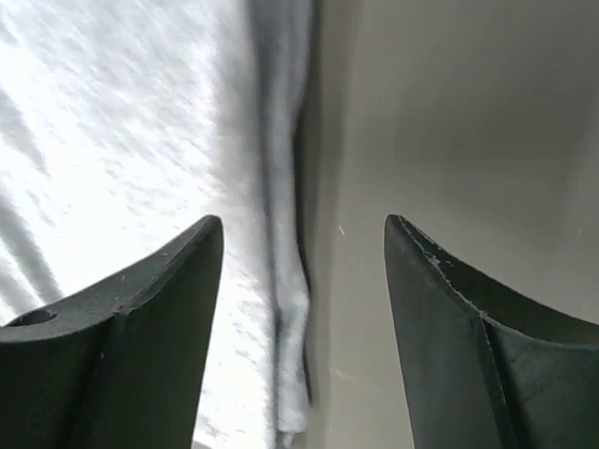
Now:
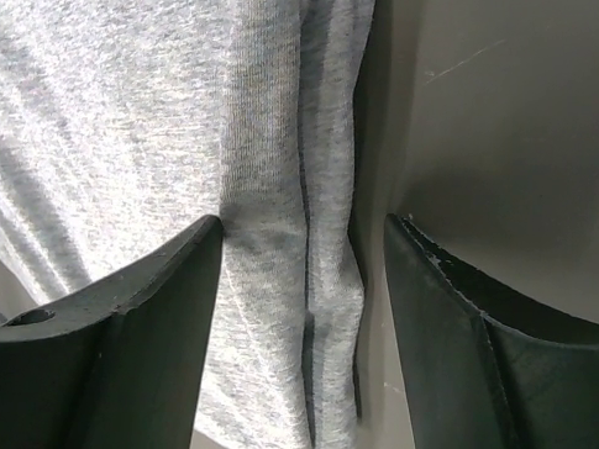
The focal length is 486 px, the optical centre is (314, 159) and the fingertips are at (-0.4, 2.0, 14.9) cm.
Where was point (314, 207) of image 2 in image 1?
[274, 224]
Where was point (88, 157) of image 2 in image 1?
[65, 188]
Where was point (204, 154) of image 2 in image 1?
[177, 188]
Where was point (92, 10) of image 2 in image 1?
[71, 69]
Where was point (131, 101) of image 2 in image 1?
[109, 142]
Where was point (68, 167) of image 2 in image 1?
[45, 197]
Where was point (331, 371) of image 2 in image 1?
[285, 361]
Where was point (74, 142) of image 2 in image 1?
[51, 176]
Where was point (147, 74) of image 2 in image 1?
[125, 120]
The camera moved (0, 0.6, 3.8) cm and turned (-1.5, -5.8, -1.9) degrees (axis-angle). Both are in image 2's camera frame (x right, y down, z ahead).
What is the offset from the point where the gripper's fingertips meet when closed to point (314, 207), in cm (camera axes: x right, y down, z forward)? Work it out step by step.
In image 1: (274, 224)
Lens distortion: small
Without the rotation = (274, 224) rotated by (1.5, 5.8, 1.9) degrees = (321, 210)
Shift in x = 321 - 314 = 7 px, too small to triangulate
Estimated depth: about 13.9 cm
Right of the camera = (x - centre x) * depth / focal length = (314 - 314) * 13.9 / 486 = 0.0 cm
Down from the camera = (y - centre y) * depth / focal length = (207 - 159) * 13.9 / 486 = 1.4 cm
From the fingertips = (right, down, depth) - fingertips = (0.0, 1.4, 13.9) - (-0.4, 2.0, 14.9) = (0.4, -0.6, -1.0) cm
Between the fingers? maybe
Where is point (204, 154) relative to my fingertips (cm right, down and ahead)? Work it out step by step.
In image 1: (177, 188)
Lens distortion: small
Without the rotation = (177, 188) rotated by (1.5, 5.8, 1.9) degrees = (228, 171)
Shift in x = 228 - 204 = 24 px
Pixels from centre = 228 - 314 = -86 px
Depth = (focal length * move right - pixels from centre * move ahead) / shift = (486 * 0 - (-86) * 3.8) / 24 = (0 - (-326.8)) / 24 = 326.8 / 24 = 13.6 cm
Right of the camera = (x - centre x) * depth / focal length = (204 - 314) * 13.6 / 486 = -3.1 cm
Down from the camera = (y - centre y) * depth / focal length = (154 - 159) * 13.6 / 486 = -0.1 cm
From the fingertips = (right, down, depth) - fingertips = (-3.1, -0.1, 13.6) - (-0.4, 2.0, 14.9) = (-2.7, -2.1, -1.3) cm
Between the fingers? no
